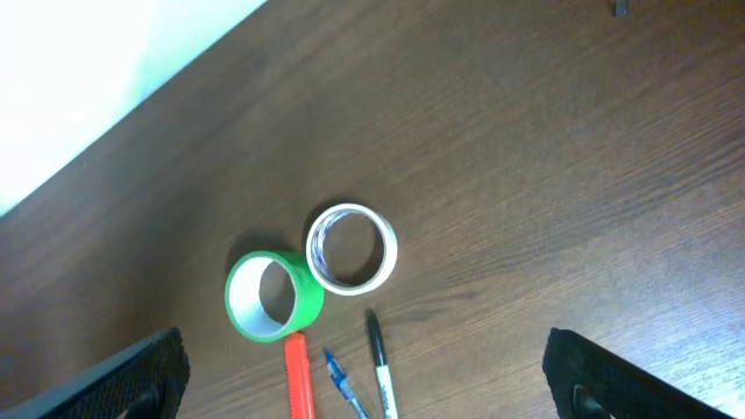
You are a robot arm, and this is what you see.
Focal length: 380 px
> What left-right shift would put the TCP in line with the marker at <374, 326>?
0.4cm right
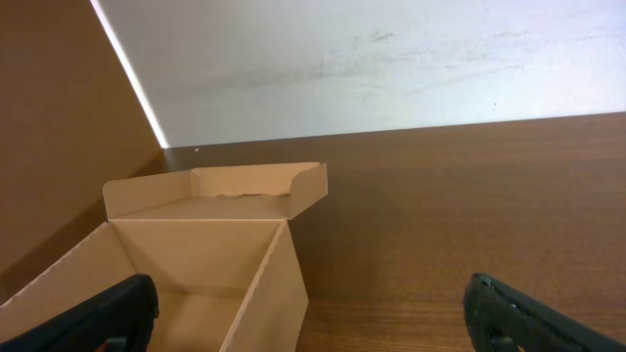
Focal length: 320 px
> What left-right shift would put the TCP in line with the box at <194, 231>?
11.1cm left
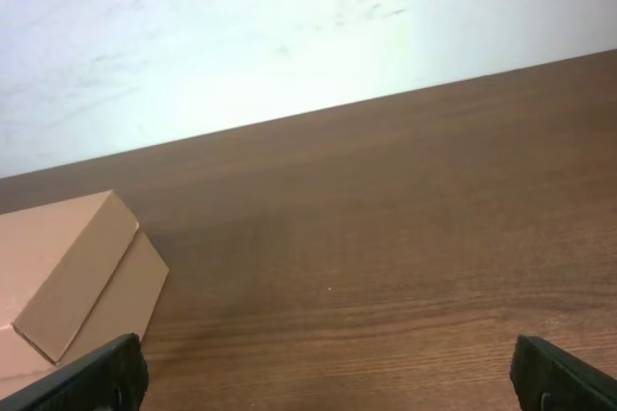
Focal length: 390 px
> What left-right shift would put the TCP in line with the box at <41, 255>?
19.8cm left
